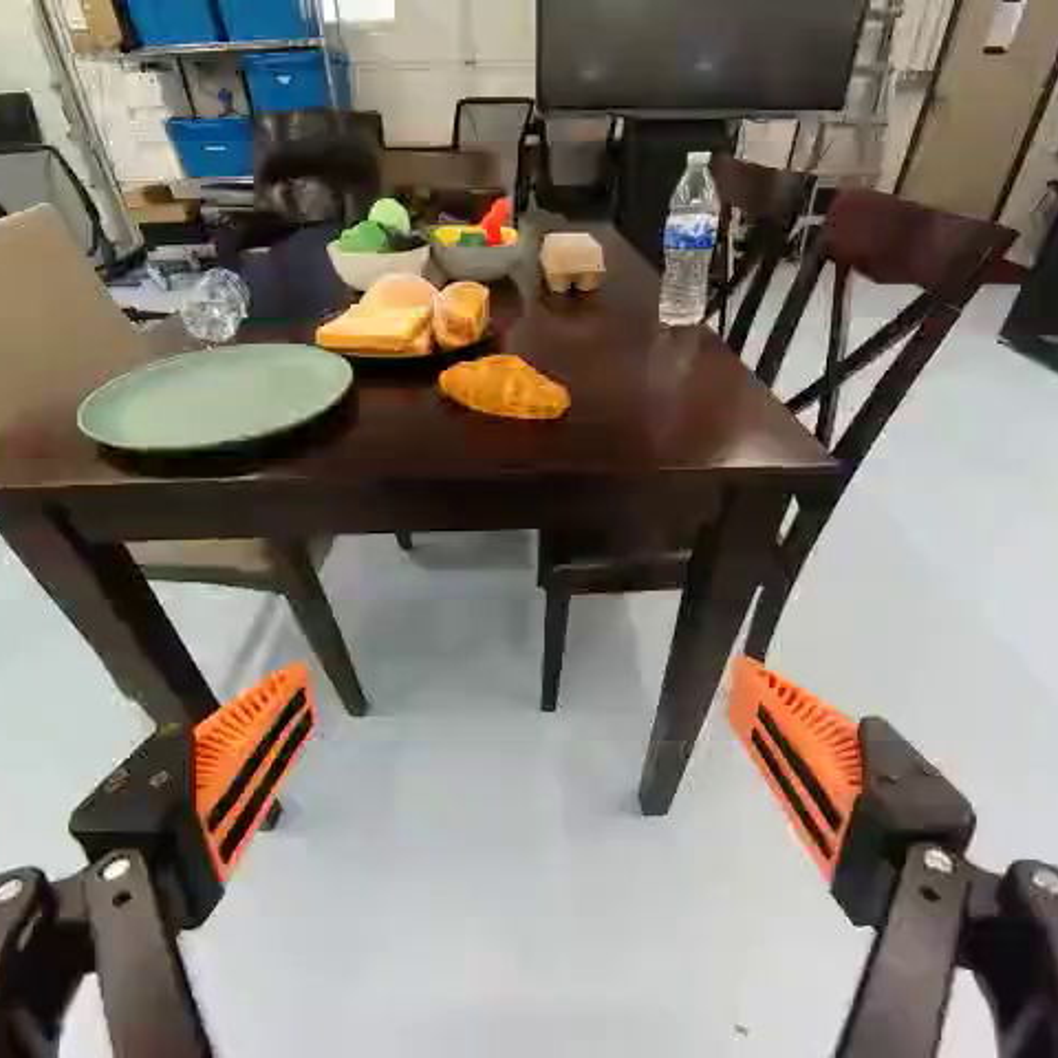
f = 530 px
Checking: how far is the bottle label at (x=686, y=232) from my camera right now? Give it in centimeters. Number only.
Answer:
65.9
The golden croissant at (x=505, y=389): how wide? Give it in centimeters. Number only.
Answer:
6.5
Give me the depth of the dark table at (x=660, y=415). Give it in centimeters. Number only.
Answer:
52.3
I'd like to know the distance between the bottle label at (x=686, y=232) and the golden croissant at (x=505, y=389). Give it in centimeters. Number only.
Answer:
36.5
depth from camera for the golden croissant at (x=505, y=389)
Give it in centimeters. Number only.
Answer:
50.3
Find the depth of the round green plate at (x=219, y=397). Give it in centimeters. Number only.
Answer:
55.1
